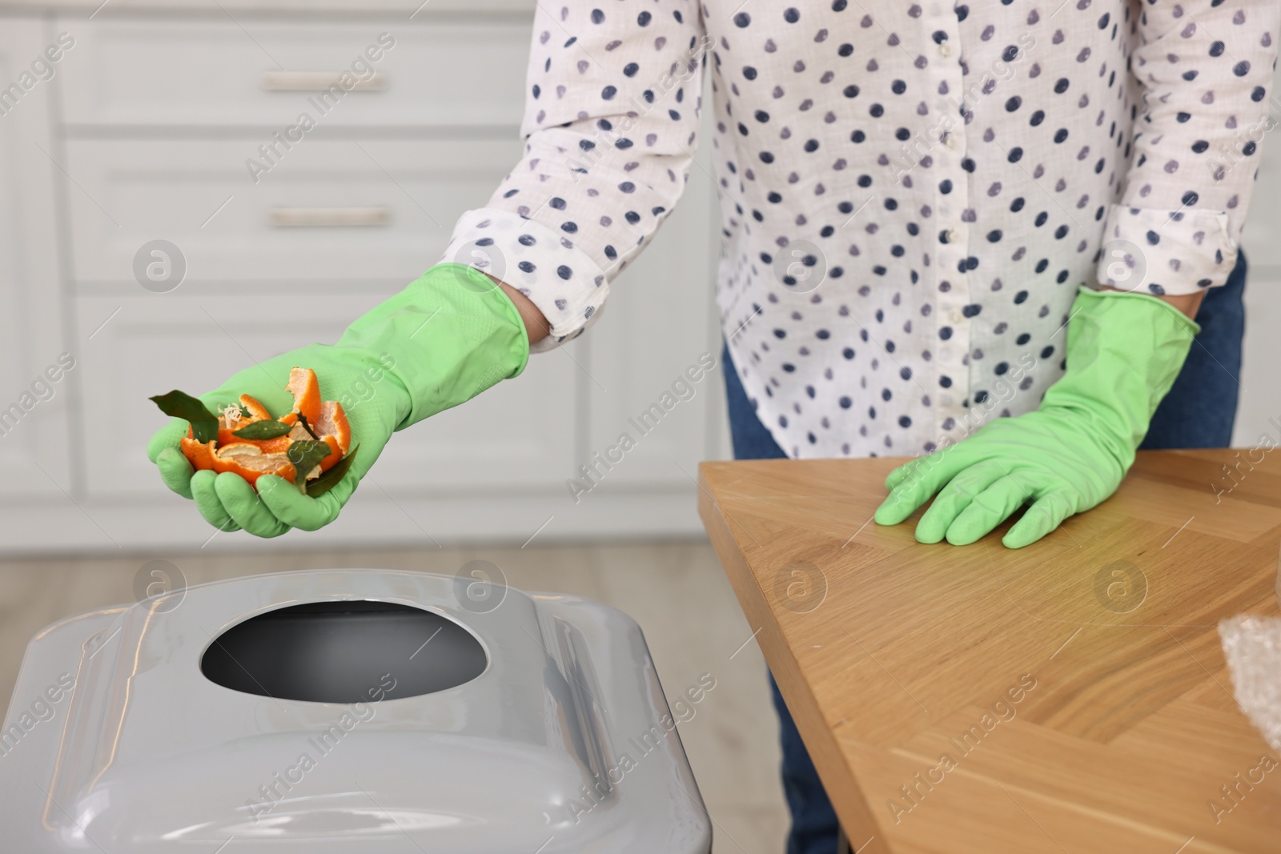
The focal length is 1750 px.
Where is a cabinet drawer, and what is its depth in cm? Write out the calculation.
Location: (275, 326)
Endpoints: (83, 358), (572, 438)
Size in the image = √((572 − 83)² + (438 − 358)²) = 496 px
True size ≈ 65.2 cm
Depth = focal length × true size ÷ size in the image = 1750 × 65.2 ÷ 496 = 230.0 cm
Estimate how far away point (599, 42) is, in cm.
117.4
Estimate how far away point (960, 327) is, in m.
1.286
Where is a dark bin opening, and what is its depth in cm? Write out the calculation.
Location: (343, 653)
Endpoints: (200, 661), (482, 651)
Size in the image = √((482 − 200)² + (661 − 651)²) = 282 px
True size ≈ 16.3 cm
Depth = focal length × true size ÷ size in the image = 1750 × 16.3 ÷ 282 = 101.2 cm
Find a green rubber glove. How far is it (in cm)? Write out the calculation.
Location: (368, 386)
Endpoints: (186, 497), (509, 300)
Size in the image = √((509 − 186)² + (497 − 300)²) = 378 px
True size ≈ 23.1 cm
Depth = focal length × true size ÷ size in the image = 1750 × 23.1 ÷ 378 = 106.9 cm
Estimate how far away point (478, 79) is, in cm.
223.5
